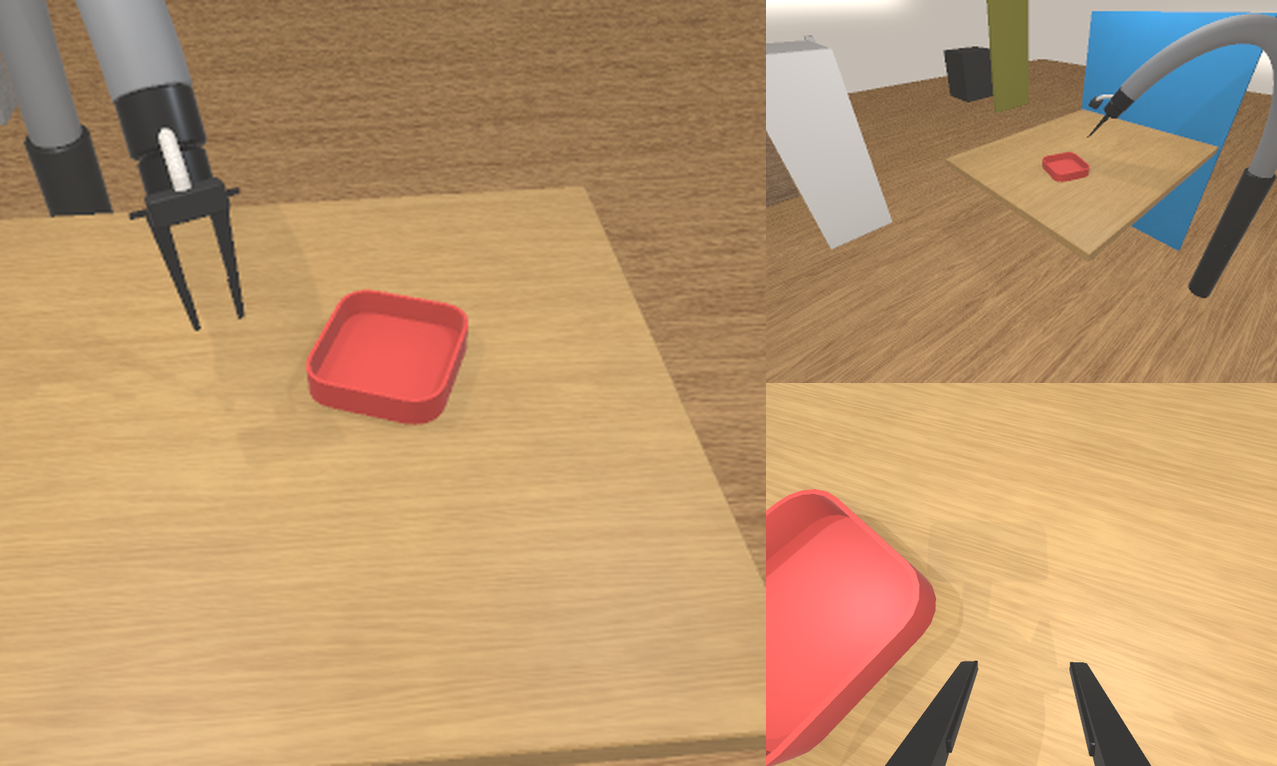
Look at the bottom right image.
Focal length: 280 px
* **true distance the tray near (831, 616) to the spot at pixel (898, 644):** 6.5 centimeters.
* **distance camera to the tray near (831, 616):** 19.8 centimeters.
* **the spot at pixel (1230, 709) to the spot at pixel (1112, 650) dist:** 7.7 centimeters.
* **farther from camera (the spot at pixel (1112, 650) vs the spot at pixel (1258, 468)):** The spot at pixel (1258, 468).
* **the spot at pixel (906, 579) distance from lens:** 20.5 centimeters.
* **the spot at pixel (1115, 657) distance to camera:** 18.4 centimeters.
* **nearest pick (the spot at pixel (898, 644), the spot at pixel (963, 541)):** The spot at pixel (898, 644).
